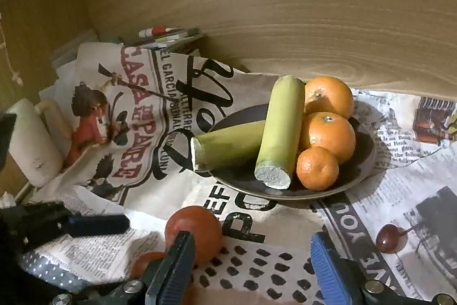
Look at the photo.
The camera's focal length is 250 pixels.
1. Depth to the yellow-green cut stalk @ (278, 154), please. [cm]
21.3cm
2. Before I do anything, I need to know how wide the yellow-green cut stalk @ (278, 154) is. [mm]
33mm
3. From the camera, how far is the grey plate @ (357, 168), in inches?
9.3in
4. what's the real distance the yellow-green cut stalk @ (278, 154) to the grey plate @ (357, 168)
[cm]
8.6cm
